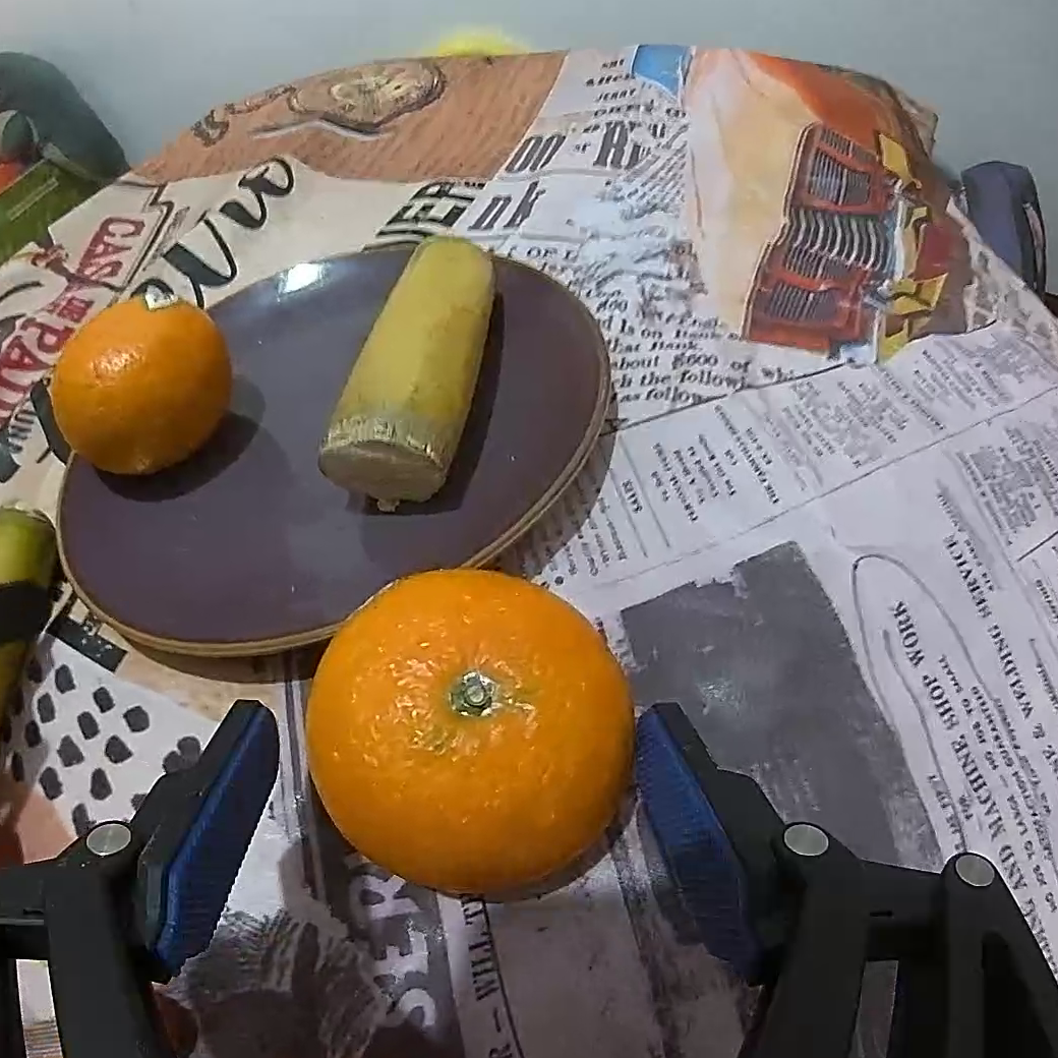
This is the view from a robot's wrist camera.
width of the large orange near x=468, y=709: 5.8 centimeters
distance camera to the dark purple plate: 18.3 centimeters
point-to-point distance the large orange near x=468, y=709–the dark purple plate near x=230, y=552: 11.3 centimeters
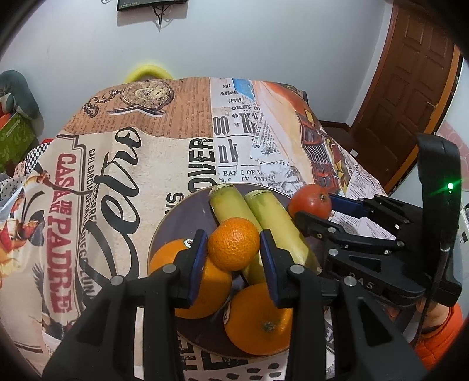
width of the orange near x=233, y=243: 3.6 centimeters
distance camera to the dark plate: 19.1 centimeters
point-to-point distance the newspaper-print cloth near x=144, y=144–the dark plate near x=191, y=214: 15.9 centimeters
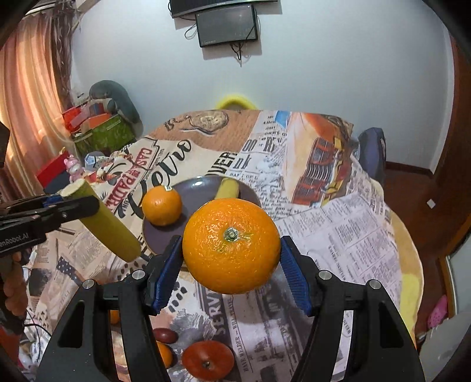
distance camera to the large orange near x=231, y=239: 9.6 centimeters
point-to-point distance the large orange near x=231, y=239–the dark purple plate near x=197, y=191: 25.4 centimeters
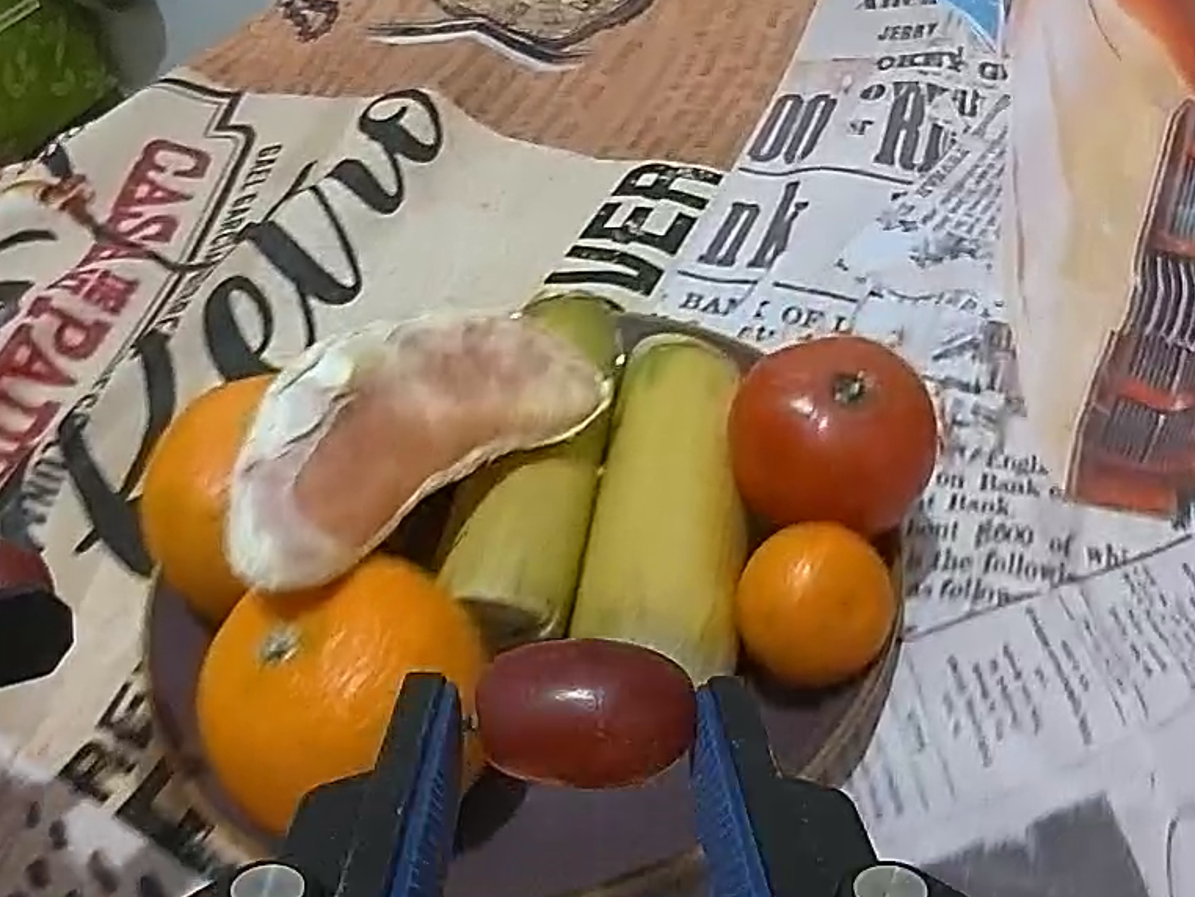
distance camera to the peeled pomelo wedge: 20.9 centimeters
point-to-point distance the plate near x=537, y=853–the peeled pomelo wedge near x=380, y=414: 9.9 centimeters
